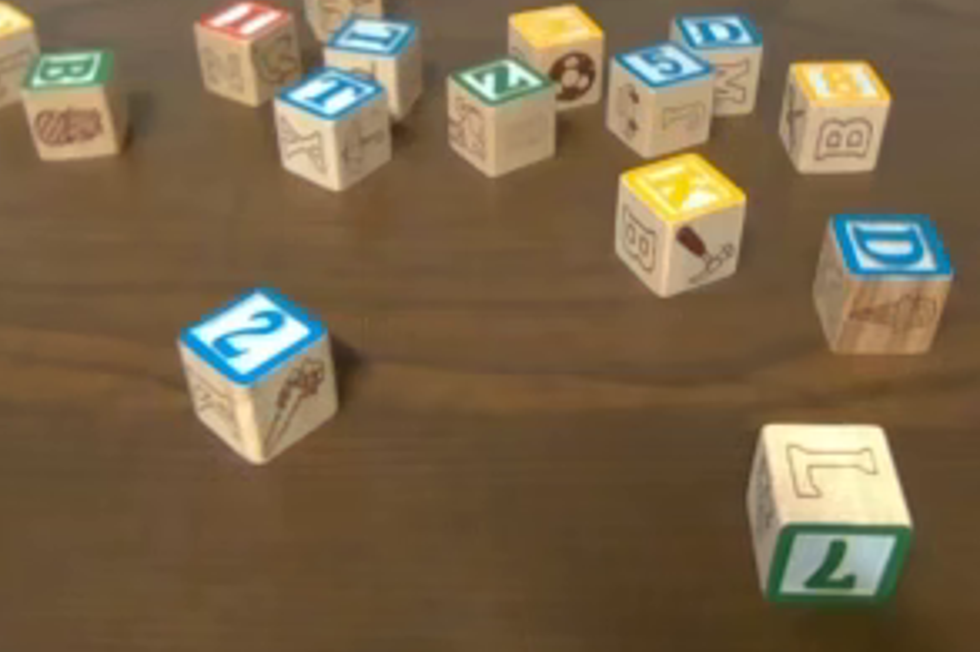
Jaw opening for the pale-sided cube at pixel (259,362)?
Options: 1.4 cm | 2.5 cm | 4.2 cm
4.2 cm
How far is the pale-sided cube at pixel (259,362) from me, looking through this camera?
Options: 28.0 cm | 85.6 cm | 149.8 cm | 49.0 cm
28.0 cm
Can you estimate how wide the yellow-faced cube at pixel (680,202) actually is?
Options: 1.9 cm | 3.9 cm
3.9 cm
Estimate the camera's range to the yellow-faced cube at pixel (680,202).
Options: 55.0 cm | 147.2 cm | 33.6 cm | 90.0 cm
33.6 cm
